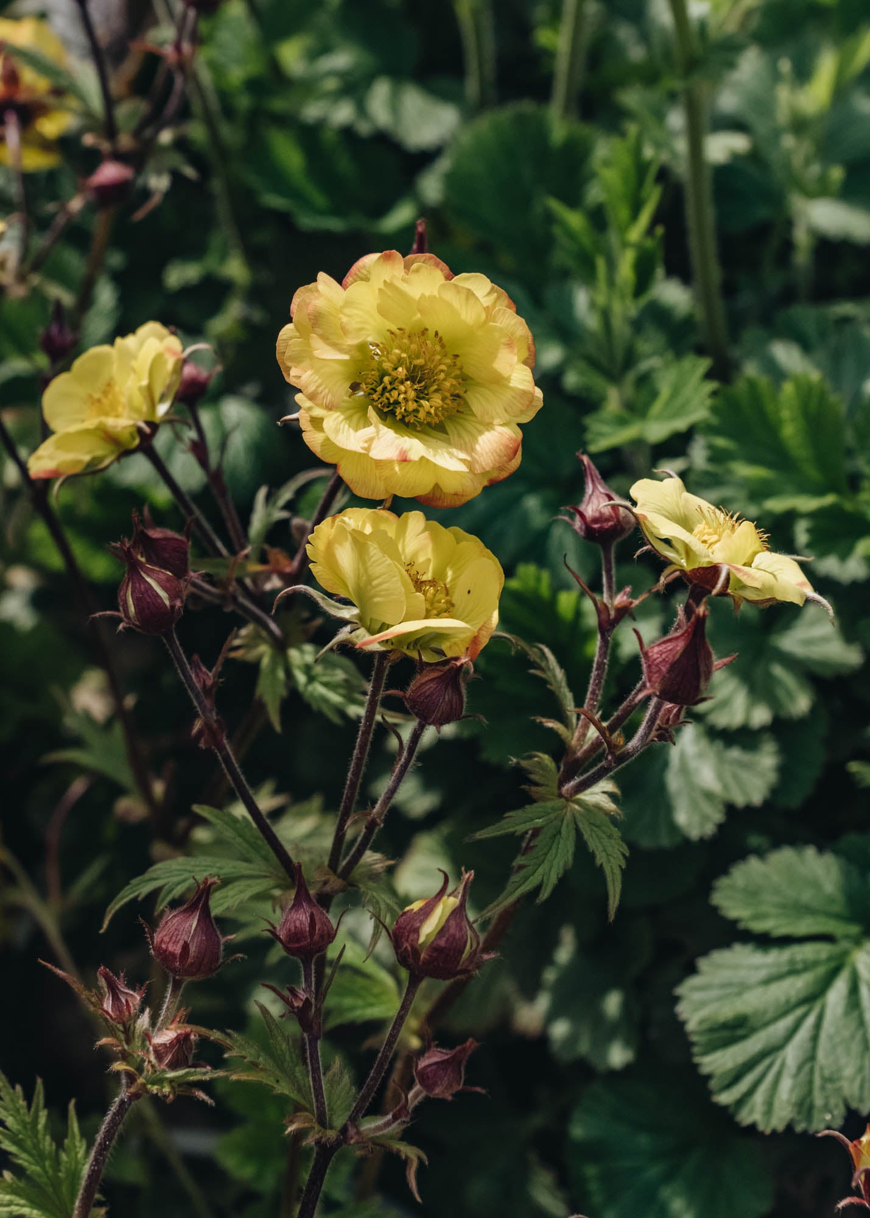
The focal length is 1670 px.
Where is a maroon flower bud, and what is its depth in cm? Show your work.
Pixel: (439, 934)
Edge pixels: (424, 975), (463, 871)
Span in pixels = √((463 - 424)² + (975 - 871)²) = 111 px
True span ≈ 1.6 cm
Distance from the camera = focal length · true span / span in pixels = 1670 · 1.6 / 111 = 24.1 cm
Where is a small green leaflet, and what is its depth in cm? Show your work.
Pixel: (217, 860)
Edge pixels: (108, 908), (271, 852)
Span in pixels = √((271 - 108)² + (908 - 852)²) = 172 px
True span ≈ 2.7 cm
Distance from the camera = focal length · true span / span in pixels = 1670 · 2.7 / 172 = 26.2 cm
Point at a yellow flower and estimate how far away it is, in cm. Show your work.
Pixel: (411, 379)
Edge pixels: (301, 288), (515, 466)
Span in pixels = √((515 - 301)² + (466 - 288)²) = 278 px
True span ≈ 4.1 cm
Distance from the camera = focal length · true span / span in pixels = 1670 · 4.1 / 278 = 24.6 cm
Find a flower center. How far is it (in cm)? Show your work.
Pixel: (412, 377)
Edge pixels: (369, 355), (461, 402)
Span in pixels = √((461 - 369)² + (402 - 355)²) = 103 px
True span ≈ 1.6 cm
Distance from the camera = focal length · true span / span in pixels = 1670 · 1.6 / 103 = 25.9 cm
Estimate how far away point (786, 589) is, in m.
0.23
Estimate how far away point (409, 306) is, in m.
0.25
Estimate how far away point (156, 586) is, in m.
0.24
